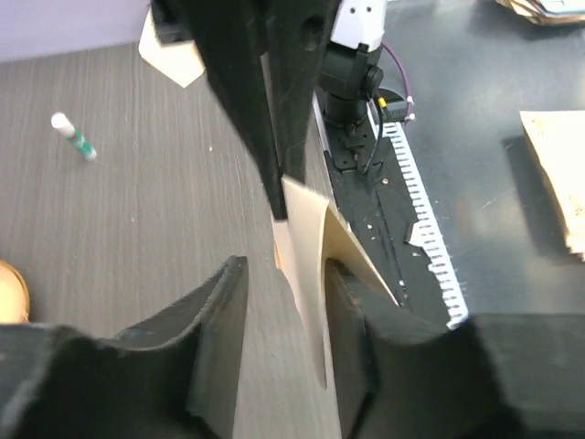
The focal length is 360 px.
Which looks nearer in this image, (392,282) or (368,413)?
(368,413)

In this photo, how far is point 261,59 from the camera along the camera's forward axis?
0.380 ft

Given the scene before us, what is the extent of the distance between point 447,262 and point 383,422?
43.4 cm

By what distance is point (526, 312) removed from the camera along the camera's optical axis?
1.432ft

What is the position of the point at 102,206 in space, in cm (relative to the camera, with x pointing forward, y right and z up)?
(52.3, -27.9, 2.2)

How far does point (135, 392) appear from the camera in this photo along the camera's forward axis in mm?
52

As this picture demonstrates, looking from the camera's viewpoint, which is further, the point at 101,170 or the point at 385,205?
the point at 101,170

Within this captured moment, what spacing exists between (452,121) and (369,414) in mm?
570

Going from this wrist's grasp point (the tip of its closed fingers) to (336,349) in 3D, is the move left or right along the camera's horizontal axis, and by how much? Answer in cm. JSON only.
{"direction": "right", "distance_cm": 1.8}

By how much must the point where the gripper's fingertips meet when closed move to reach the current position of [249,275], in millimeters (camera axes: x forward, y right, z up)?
(322, -53, -53)

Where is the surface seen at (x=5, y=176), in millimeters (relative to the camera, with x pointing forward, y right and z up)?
(551, -448, 69)

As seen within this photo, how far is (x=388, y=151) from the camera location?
1.765 ft

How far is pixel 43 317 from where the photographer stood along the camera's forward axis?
459mm

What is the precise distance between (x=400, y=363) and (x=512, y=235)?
50.5 cm

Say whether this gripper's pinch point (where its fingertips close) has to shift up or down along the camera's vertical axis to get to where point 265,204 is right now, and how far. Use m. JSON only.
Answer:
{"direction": "up", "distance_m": 0.042}

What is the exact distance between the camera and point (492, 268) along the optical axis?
18.08 inches

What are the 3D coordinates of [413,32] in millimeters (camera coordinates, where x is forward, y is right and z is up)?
(642, 217, 341)

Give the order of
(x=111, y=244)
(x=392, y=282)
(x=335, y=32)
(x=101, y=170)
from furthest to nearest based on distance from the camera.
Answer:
1. (x=101, y=170)
2. (x=111, y=244)
3. (x=392, y=282)
4. (x=335, y=32)

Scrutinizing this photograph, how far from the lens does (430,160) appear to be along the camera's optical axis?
0.53 metres

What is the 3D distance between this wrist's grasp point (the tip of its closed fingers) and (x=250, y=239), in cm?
34.7

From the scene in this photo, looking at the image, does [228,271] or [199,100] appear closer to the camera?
[228,271]

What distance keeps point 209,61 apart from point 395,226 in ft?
1.36

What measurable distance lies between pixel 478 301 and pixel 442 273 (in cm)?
5.3

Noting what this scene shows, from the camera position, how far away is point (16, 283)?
42.8 cm

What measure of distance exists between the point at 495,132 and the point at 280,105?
1.753 ft

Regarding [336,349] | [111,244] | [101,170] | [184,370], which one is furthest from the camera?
[101,170]

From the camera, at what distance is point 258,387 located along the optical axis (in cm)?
41.6
